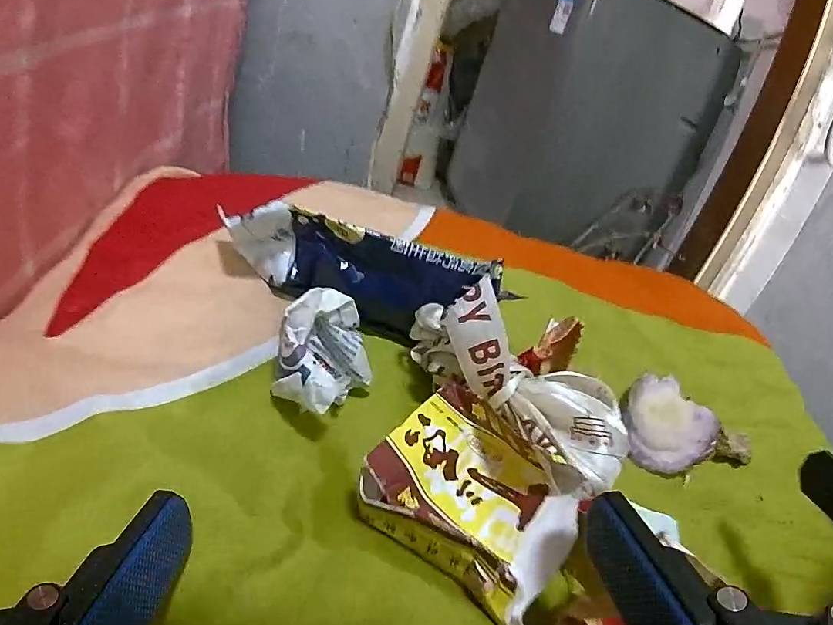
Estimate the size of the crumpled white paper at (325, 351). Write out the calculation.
True size ≈ 4.2 cm
Opposite edges: (317, 414), (333, 289)
Size in the image = √((333 - 317)² + (414 - 289)²) = 126 px
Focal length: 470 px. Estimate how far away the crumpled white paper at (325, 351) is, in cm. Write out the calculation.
Depth = focal length × true size / size in the image = 470 × 4.2 / 126 = 15.7 cm
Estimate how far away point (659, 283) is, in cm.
31.5
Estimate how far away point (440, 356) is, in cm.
16.8
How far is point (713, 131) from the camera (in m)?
0.902
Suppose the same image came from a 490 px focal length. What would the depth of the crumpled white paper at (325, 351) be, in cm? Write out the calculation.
Depth = focal length × true size / size in the image = 490 × 4.2 / 126 = 16.3 cm
